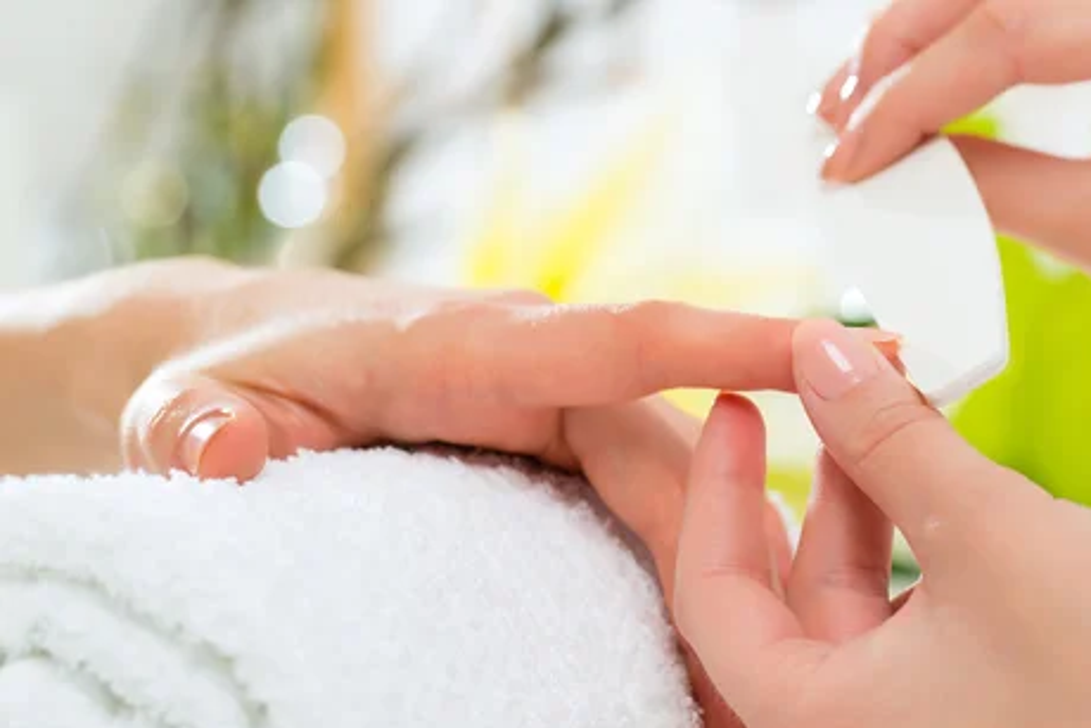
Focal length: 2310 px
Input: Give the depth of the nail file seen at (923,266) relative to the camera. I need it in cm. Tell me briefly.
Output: Approximately 58.8 cm.
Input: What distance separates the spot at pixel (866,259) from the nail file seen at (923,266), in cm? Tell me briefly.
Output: Around 1.9 cm, point to point.
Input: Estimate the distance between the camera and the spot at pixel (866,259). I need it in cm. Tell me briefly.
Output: Approximately 60.2 cm.
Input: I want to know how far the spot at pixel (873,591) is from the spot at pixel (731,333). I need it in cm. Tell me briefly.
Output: 7.6 cm
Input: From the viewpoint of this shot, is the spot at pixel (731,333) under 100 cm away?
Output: yes
